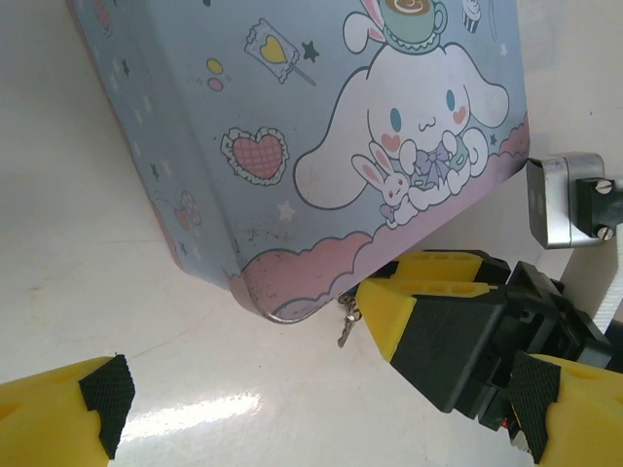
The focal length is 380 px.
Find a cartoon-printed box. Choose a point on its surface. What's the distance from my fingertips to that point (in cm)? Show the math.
Where the fingertips would meet: pixel (318, 375), depth ≈ 9.4 cm
Cartoon-printed box: pixel (306, 136), depth ≈ 10.9 cm
Forward = object depth - fingertip depth = 10.9 - 9.4 = 1.5 cm
Right of the fingertips ≈ -0.3 cm
Down from the fingertips ≈ -6.2 cm
Straight-line distance = √(forward² + right² + down²) = √(1.5² + (-0.3)² + (-6.2)²) = 6.4 cm
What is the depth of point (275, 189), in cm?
10.4
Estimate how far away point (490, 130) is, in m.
0.17
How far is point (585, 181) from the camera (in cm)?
15.5
